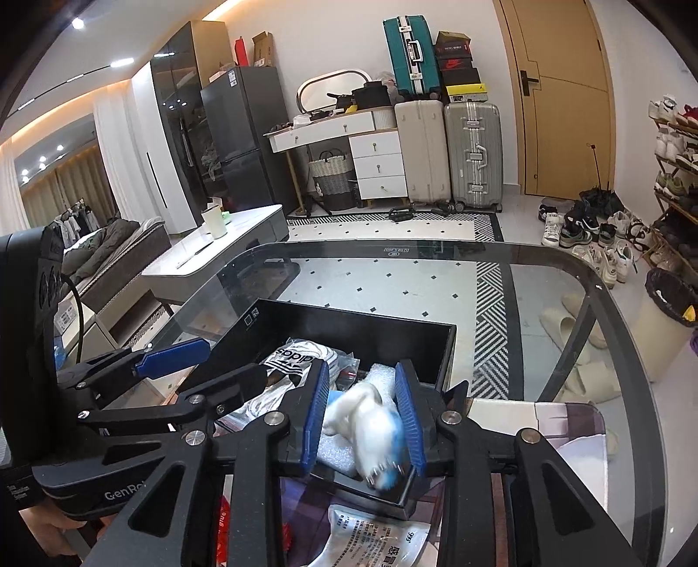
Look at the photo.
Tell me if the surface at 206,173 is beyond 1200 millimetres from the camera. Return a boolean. true
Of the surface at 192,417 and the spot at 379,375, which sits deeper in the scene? the spot at 379,375
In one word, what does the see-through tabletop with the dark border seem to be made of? Glass
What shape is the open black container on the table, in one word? Rectangular
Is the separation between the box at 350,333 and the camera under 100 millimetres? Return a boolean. false
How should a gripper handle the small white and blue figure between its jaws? Grip it gently and lift slowly.
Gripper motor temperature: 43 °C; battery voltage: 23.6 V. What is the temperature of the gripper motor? The gripper motor is at 43 °C.
